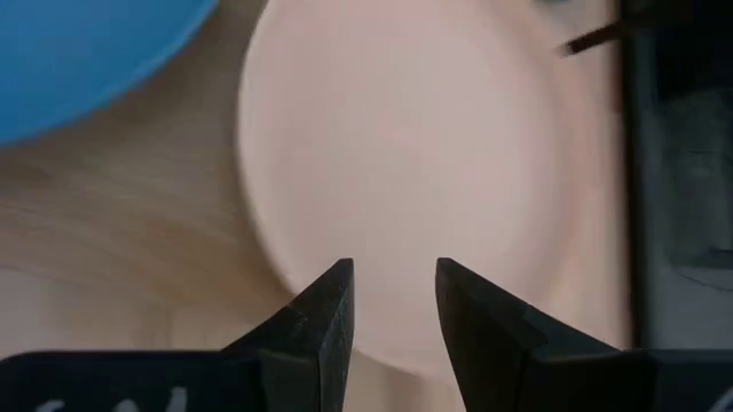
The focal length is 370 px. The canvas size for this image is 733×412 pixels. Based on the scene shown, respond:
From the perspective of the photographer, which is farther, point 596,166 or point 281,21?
point 596,166

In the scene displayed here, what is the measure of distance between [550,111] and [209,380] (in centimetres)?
22.0

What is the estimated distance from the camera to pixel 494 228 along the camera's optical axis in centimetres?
19.5

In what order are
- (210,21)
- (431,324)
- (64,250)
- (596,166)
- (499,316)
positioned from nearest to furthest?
(499,316) → (64,250) → (210,21) → (431,324) → (596,166)

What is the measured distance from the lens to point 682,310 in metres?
0.379

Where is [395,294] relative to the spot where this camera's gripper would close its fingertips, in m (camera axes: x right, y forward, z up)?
(0.002, 0.054, -0.019)

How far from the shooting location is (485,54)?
19.7 cm

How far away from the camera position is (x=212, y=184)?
0.445 ft

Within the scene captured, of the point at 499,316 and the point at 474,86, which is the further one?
the point at 474,86

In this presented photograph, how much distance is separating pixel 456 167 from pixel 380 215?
51 mm

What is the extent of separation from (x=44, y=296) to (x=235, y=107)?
0.099 m

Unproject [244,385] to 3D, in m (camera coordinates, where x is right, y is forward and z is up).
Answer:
(-0.012, 0.037, -0.018)

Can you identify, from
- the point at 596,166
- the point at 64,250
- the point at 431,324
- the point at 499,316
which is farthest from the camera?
the point at 596,166

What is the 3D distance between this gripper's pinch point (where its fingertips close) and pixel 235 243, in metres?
0.066

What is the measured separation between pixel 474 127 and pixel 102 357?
0.187 metres

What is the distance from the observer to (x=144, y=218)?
12.4 centimetres

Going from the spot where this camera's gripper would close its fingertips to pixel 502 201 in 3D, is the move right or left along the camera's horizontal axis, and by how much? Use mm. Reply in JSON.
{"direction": "right", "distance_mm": 62}

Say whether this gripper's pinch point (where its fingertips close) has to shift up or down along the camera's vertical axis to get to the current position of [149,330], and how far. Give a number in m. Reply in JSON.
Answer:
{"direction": "down", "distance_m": 0.033}

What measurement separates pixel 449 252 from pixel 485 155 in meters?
0.056

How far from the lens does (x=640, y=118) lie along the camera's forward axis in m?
0.355

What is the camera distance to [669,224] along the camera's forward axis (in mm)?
372

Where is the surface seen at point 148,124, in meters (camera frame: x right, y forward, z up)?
(-0.074, 0.126, 0.029)

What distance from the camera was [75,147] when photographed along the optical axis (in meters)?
0.115

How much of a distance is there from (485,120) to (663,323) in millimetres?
319

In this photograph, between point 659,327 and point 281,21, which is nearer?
point 281,21

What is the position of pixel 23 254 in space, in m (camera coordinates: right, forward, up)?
(-0.100, 0.108, -0.014)

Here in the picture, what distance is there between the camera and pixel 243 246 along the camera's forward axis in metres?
0.140
